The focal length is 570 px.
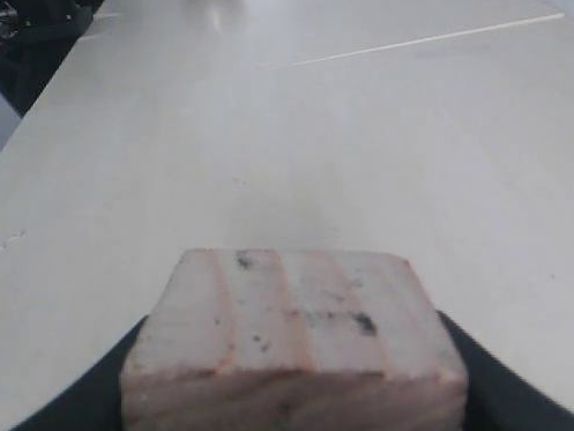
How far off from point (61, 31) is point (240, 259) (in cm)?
103.9

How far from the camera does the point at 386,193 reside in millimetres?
469

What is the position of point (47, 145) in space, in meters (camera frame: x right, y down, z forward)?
(-0.271, -0.080, 0.647)

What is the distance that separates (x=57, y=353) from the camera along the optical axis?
0.38m

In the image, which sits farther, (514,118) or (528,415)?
(514,118)

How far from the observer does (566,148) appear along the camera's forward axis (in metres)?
0.48

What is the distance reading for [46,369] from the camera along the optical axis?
371 mm

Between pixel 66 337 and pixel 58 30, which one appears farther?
pixel 58 30

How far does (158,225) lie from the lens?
0.48 m

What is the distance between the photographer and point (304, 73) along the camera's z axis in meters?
0.70

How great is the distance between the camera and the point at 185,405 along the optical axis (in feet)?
0.27

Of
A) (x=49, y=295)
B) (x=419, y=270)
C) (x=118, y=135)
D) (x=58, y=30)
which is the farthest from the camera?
(x=58, y=30)

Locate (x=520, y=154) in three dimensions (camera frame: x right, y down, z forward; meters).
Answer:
(0.198, -0.052, 0.486)

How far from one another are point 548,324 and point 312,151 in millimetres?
271

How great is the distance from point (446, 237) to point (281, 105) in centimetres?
29.0

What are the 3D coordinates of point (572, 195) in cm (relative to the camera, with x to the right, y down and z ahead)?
(21.5, -1.5, 43.2)

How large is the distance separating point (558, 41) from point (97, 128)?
1.795ft

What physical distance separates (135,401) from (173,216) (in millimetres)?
416

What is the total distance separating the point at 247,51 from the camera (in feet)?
2.65

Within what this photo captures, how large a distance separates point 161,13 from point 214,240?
73.5cm

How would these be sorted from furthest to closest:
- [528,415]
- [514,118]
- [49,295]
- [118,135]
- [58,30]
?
[58,30], [118,135], [514,118], [49,295], [528,415]

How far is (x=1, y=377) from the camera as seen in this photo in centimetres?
37.2

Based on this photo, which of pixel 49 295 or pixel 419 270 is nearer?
pixel 419 270
